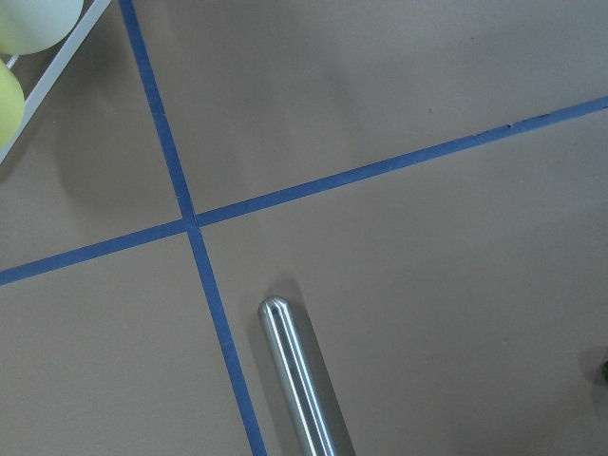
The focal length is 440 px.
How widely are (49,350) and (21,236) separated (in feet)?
0.275

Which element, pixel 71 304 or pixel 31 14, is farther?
pixel 71 304

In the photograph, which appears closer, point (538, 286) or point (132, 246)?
point (132, 246)

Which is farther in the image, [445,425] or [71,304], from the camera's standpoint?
[445,425]

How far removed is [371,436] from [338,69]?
0.927ft

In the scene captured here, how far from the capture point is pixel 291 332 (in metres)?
0.323

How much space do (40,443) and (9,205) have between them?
170 mm

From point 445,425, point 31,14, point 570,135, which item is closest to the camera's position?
point 31,14

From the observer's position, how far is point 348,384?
333mm

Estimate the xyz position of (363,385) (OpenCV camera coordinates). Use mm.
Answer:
(44, 117, 334)

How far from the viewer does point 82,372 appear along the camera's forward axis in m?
0.314

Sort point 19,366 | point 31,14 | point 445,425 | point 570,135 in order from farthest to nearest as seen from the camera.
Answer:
1. point 570,135
2. point 445,425
3. point 19,366
4. point 31,14

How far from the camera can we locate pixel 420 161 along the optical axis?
0.350 m

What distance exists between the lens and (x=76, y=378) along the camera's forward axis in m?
0.313

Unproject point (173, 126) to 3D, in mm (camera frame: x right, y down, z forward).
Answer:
(-98, -78, 332)

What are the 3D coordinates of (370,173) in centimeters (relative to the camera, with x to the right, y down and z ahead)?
(5.1, -4.5, 34.5)

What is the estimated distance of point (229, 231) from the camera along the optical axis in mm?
331

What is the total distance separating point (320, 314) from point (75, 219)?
0.193 m

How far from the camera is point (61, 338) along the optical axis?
12.37 inches

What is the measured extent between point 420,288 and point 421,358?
0.176ft

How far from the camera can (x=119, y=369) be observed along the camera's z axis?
31.7 cm

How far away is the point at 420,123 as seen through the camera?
0.352m

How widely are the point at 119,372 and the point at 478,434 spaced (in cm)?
27.4
